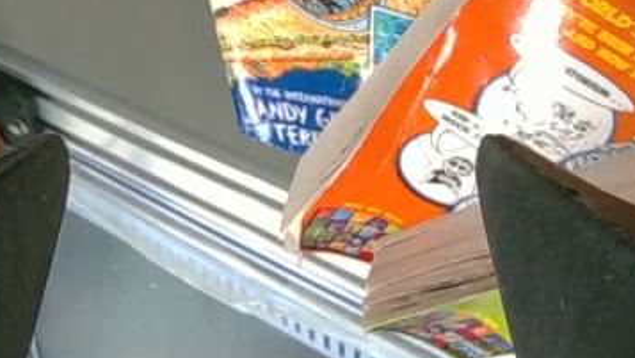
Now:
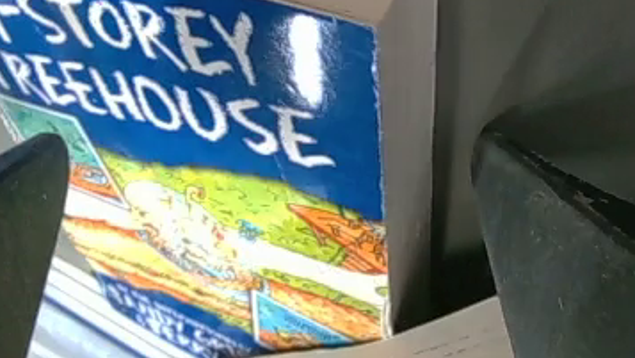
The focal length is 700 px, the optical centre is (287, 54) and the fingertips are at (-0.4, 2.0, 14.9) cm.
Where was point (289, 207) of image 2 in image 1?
out of view
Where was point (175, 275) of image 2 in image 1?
[308, 31]
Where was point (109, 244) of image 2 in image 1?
[256, 28]
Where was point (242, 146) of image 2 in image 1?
out of view
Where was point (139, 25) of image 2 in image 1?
out of view
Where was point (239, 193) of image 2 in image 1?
out of view
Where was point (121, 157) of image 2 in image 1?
out of view
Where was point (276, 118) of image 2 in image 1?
out of view
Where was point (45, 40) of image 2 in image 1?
out of view
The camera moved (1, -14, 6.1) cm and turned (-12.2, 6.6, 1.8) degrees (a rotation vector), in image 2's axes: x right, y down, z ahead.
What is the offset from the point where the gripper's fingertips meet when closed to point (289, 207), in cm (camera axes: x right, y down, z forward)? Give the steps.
Same point in image 1: out of view, so can't triangulate
Depth ~ 15.4 cm
Right of the camera = (x - centre x) * depth / focal length = (289 - 287) * 15.4 / 700 = 0.0 cm
Down from the camera = (y - centre y) * depth / focal length = (207 - 54) * 15.4 / 700 = 3.4 cm
From the fingertips = (right, down, depth) - fingertips = (0.0, 3.4, 15.4) - (-0.4, 2.0, 14.9) = (0.4, 1.4, 0.5) cm
If I closed now, would that point be between the fingertips? maybe
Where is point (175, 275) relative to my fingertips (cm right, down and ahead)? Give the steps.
Same point in image 1: (308, 31)
Lens distortion: small
Corrected for the turn = (308, 31) rotated by (12.2, -6.6, -1.8) degrees = (223, -121)
Parallax in y = -121 - 275 = -396 px
Pixels from centre = -121 - 54 = -175 px
Depth = (focal length * move down - pixels from centre * move ahead) / parallax = (700 * (-14) - (-175) * 6.1) / (-396) = (-9800 - (-1067.5)) / (-396) = -8732.5 / (-396) = 22.1 cm
Right of the camera = (x - centre x) * depth / focal length = (175 - 287) * 22.1 / 700 = -3.5 cm
Down from the camera = (y - centre y) * depth / focal length = (275 - 54) * 22.1 / 700 = 7.0 cm
From the fingertips = (right, down, depth) - fingertips = (-3.5, 7.0, 22.1) - (-0.4, 2.0, 14.9) = (-3.1, 5.0, 7.2) cm
If I closed now, would that point be between the fingertips? no
